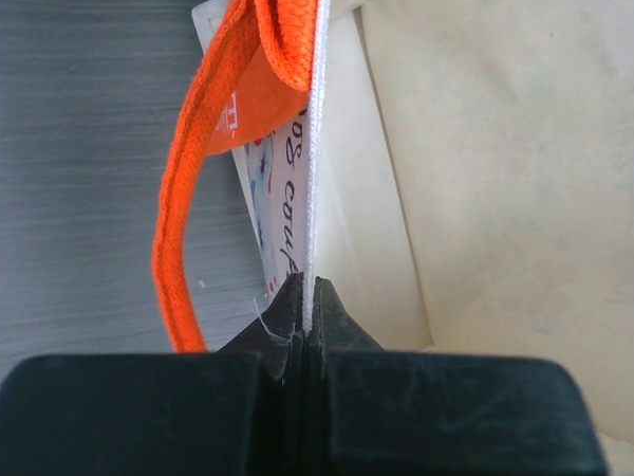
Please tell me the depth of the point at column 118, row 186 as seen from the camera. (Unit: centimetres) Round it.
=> roughly 32 centimetres
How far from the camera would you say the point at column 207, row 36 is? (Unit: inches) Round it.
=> roughly 13 inches
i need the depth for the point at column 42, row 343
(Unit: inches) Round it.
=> roughly 13 inches
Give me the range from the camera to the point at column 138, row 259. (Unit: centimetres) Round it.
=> roughly 33 centimetres
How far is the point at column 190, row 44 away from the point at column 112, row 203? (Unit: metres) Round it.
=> roughly 0.14 metres
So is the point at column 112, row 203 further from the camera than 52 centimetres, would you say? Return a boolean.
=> false
